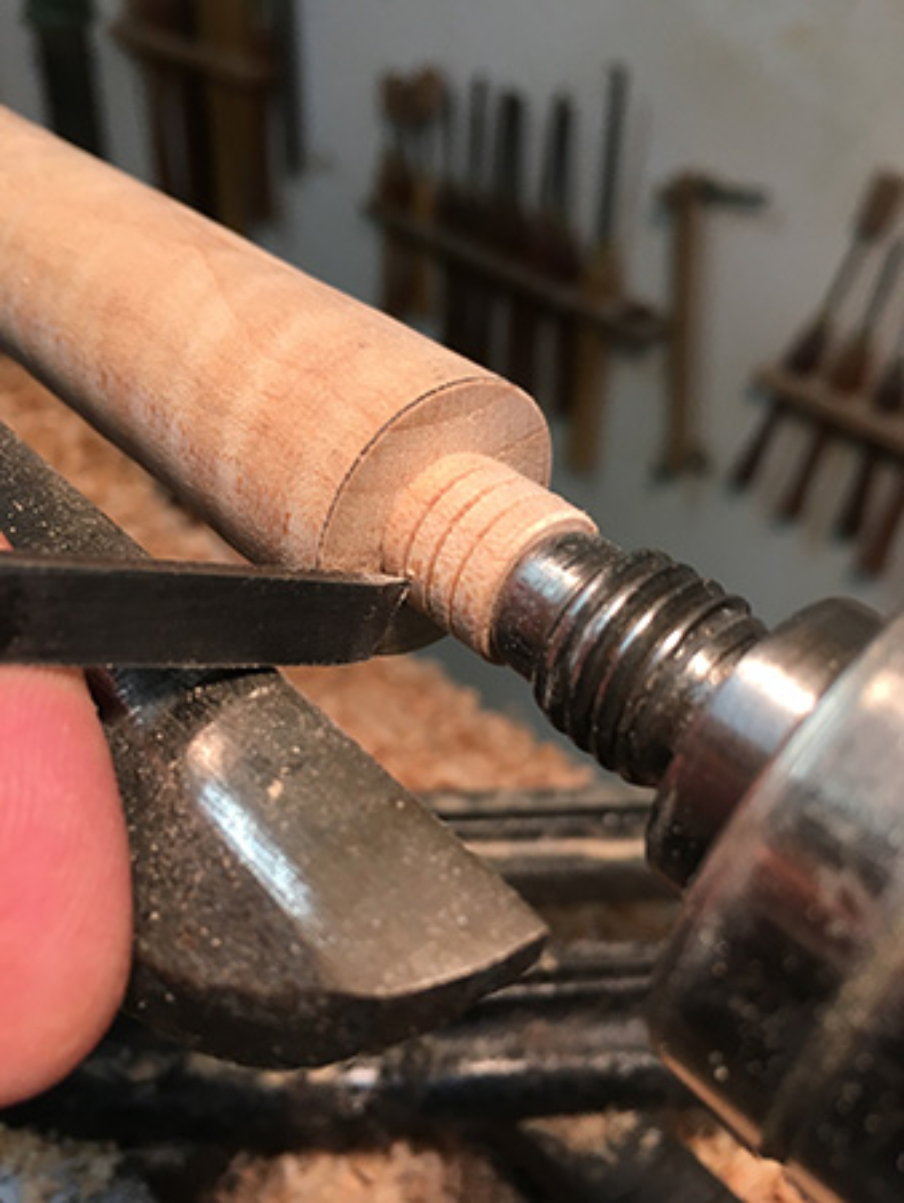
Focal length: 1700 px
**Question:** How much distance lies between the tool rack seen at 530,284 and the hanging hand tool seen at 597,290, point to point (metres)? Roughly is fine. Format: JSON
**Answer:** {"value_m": 0.06}

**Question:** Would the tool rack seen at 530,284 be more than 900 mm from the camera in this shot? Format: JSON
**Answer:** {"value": true}

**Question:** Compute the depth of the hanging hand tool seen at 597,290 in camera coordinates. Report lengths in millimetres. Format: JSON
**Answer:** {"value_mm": 1304}

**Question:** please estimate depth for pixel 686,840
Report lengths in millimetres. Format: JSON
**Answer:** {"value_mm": 640}

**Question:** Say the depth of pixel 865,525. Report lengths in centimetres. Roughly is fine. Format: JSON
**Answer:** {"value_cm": 124}

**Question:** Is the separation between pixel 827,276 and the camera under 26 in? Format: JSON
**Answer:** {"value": false}

